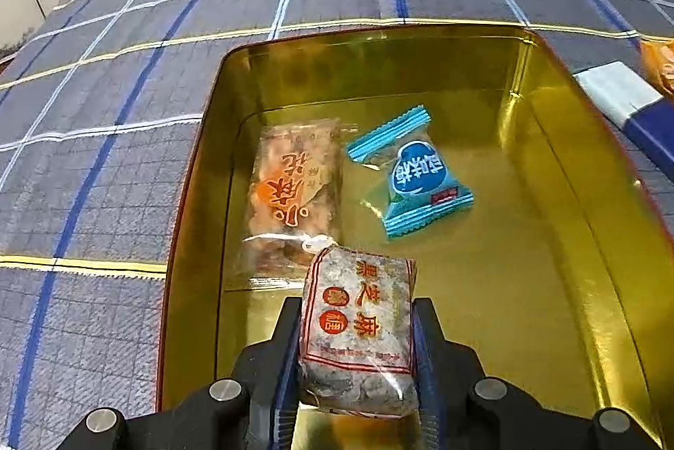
How wide do my fingers need to spread to hold the orange-printed packet at x=292, y=221? Tell me briefly.
Roughly 0.040 m.

Tell me the distance from the viewpoint to the orange-printed packet at x=292, y=221. Tell me briefly.
Approximately 0.175 m.

Compare the depth of the small brown packet at x=673, y=61 and the gold tray; which is closer to the camera? Tell me briefly.
The gold tray, by the look of it.

